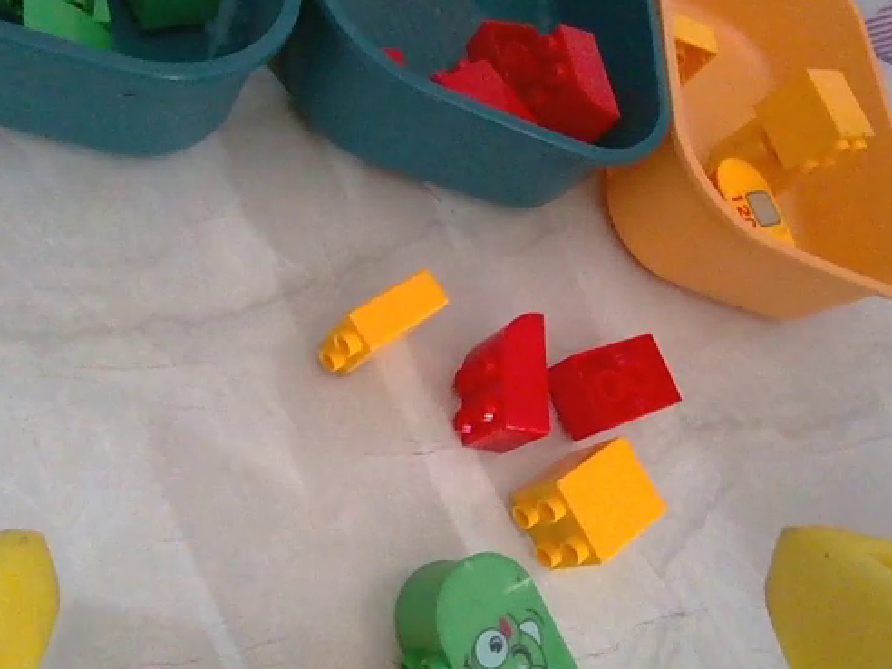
<question>In standard image pixel coordinates, would the check x(the red lego at 606,387) < x(the yellow lego at 392,314) pass?
(A) yes
(B) no</question>
<answer>B</answer>
<question>If the arm is centered on the red lego at 606,387 and needs to be centered on the yellow lego at 392,314, does it move left or right in the camera view?
(A) right
(B) left</question>
<answer>B</answer>
